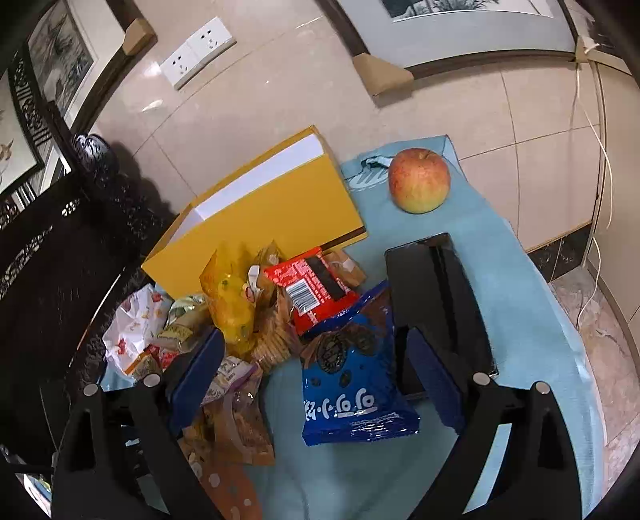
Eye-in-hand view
What's the distance between the blue cookie pack seen at [348, 384] and the surface at [311, 121]? Don't guess: give "None" if it isn't shown. 472 mm
Locate a yellow box with one point. Don't guess: give "None" if it isn't shown. [272, 216]
Is an apple visible? Yes or no? yes
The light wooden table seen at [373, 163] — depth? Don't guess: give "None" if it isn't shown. None
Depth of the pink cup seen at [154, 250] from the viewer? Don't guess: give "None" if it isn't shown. None
Checking: how far is the surface at [190, 278] from my camera right now? 331 mm
